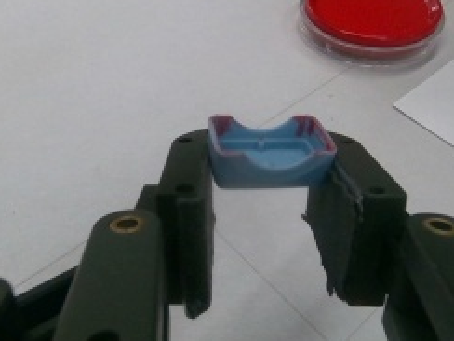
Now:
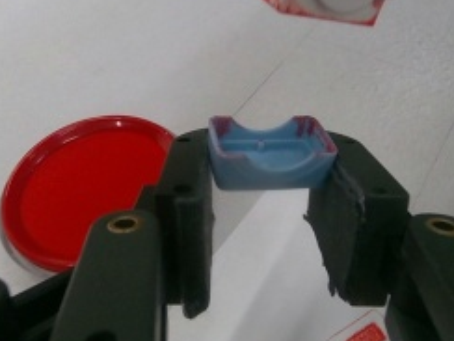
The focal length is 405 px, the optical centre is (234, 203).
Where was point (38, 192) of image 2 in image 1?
[327, 3]
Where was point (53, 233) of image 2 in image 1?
[343, 24]
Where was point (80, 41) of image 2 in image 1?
out of view
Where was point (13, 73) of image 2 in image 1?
out of view
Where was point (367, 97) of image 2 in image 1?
out of view
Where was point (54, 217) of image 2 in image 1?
[342, 16]
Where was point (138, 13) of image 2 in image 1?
out of view
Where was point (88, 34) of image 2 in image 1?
out of view
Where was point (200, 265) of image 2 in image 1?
on the gripper
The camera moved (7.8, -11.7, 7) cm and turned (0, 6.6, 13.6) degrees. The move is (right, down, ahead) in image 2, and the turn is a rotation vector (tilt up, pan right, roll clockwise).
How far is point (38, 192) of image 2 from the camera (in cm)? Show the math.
Match in image 1: (327, 3)
Lens distortion: small
With the camera's turn undone = (327, 3) rotated by (0, -6.6, -13.6) degrees = (231, -5)
Shift in y = -5 - 192 = -197 px
Pixels from centre = -5 - 203 = -208 px
Depth = (focal length * move down - pixels from centre * move ahead) / shift = (405 * (-11.7) - (-208) * 7) / (-197) = (-4738.5 - (-1456)) / (-197) = -3282.5 / (-197) = 16.7 cm
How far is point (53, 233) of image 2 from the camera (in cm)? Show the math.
Match in image 1: (343, 24)
Lens distortion: small
With the camera's turn undone = (343, 24) rotated by (0, -6.6, -13.6) degrees = (251, 12)
Shift in y = 12 - 233 = -221 px
Pixels from centre = 12 - 203 = -191 px
Depth = (focal length * move down - pixels from centre * move ahead) / shift = (405 * (-11.7) - (-191) * 7) / (-221) = (-4738.5 - (-1337)) / (-221) = -3401.5 / (-221) = 15.4 cm
